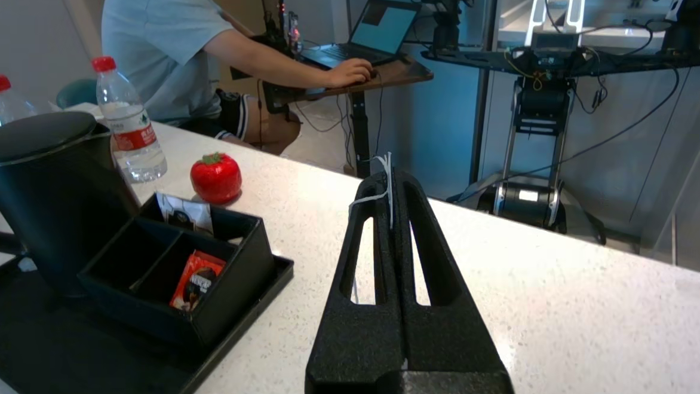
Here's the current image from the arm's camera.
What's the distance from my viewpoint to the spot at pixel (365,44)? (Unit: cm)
150.3
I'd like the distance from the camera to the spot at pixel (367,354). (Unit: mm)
72
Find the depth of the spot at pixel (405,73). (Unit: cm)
124.3
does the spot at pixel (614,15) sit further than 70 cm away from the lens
yes
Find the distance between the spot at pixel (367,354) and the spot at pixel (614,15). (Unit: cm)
190.9
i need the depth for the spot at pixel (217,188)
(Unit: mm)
595
